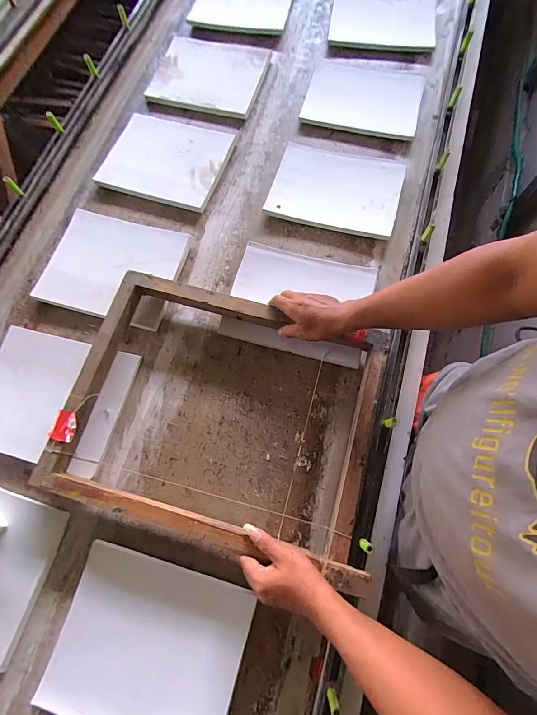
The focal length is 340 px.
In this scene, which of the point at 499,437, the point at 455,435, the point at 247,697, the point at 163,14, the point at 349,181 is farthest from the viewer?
the point at 163,14

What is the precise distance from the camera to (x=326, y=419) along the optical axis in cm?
60.5

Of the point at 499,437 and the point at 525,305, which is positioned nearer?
the point at 499,437

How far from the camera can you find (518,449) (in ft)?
0.952

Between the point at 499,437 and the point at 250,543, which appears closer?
the point at 499,437

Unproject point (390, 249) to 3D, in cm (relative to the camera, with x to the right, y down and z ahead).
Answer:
(24.7, -21.9, 69.3)

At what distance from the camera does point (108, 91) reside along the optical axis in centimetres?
83.3

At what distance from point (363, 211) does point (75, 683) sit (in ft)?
3.046

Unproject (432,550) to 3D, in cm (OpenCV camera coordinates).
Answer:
(19.4, 22.8, 40.3)

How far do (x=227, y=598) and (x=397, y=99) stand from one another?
1155mm

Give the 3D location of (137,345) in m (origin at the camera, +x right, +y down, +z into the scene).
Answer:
(-0.250, -0.023, 0.650)

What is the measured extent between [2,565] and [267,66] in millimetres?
1152

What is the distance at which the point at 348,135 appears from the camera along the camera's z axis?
762 mm

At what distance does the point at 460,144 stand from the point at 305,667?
3.291 feet

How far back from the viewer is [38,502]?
1.859ft

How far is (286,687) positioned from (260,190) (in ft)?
2.894

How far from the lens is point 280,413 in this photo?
0.611 metres

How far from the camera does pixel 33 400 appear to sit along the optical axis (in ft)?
1.981

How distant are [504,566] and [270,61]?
3.495 feet

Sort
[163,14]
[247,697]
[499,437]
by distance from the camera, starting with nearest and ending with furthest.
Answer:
[499,437]
[247,697]
[163,14]

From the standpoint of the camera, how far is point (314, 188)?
28.37 inches

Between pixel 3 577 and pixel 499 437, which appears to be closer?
pixel 499 437

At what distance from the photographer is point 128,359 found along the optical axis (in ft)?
2.082
